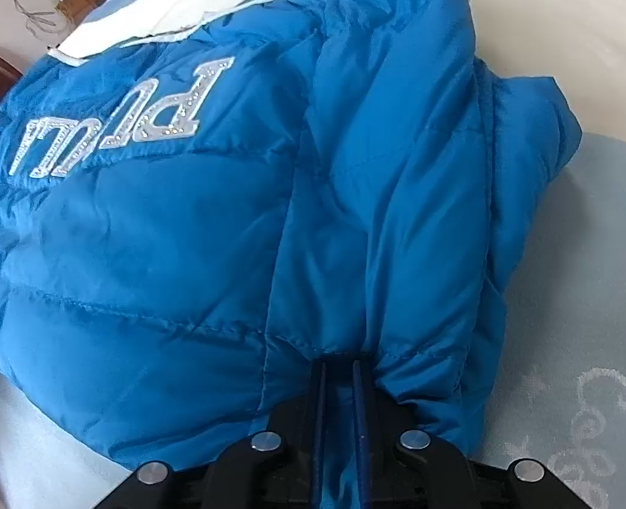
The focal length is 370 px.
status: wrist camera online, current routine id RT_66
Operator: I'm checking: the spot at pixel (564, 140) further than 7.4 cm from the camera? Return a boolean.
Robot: True
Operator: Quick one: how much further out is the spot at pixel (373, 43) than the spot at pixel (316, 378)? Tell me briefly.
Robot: Roughly 4.0 cm.
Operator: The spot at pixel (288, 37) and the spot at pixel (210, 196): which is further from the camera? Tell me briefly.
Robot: The more distant is the spot at pixel (288, 37).
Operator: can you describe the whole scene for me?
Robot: a puffy blue garment with sparkly silver lettering fills most of the view, with some white fabric along its top edge. it's lying on a pale surface with a swirly pattern visible at the lower right. a black gripper reaches in from the bottom with its fingers against the fabric.
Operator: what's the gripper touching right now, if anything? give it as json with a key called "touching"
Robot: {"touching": "blue padded jacket"}
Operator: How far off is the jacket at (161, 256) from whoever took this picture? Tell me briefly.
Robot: Roughly 12.1 cm.
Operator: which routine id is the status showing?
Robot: the routine id is RT_66.
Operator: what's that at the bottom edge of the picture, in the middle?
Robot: it's a black two-fingered gripper with round silver bolts on it.
